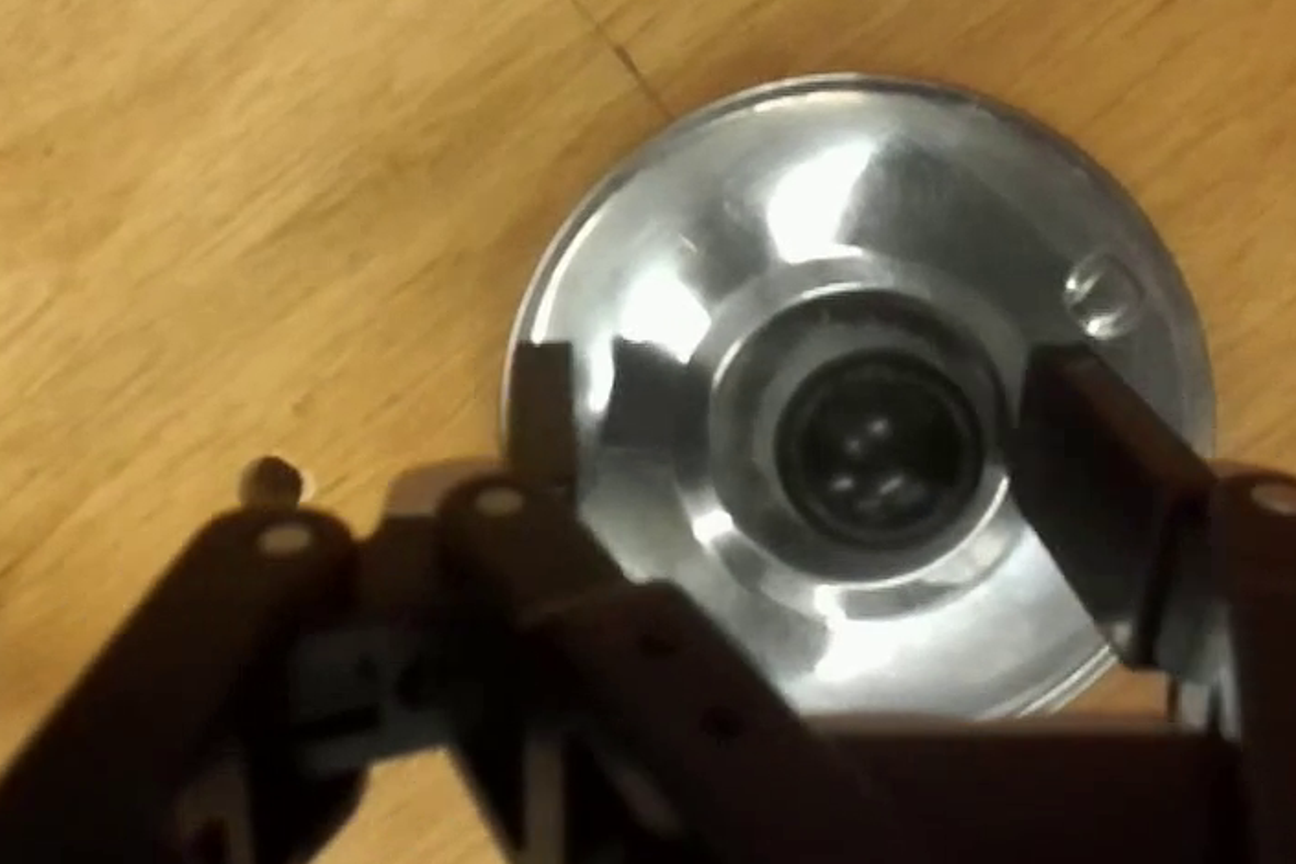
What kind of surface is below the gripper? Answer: It is a light brown surface with a wood grain.
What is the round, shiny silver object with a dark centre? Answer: A metal pot lid
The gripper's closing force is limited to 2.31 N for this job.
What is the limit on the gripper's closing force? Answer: 2.31 N
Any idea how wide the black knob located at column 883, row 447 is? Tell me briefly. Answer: About 2.4 cm across.
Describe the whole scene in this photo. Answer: A dark robotic gripper is seen from above, with its jaws over a round, shiny metal lid that has a black knob in the middle. The lid lies on a light brown wood-grain surface, and bright reflections show on its metal.
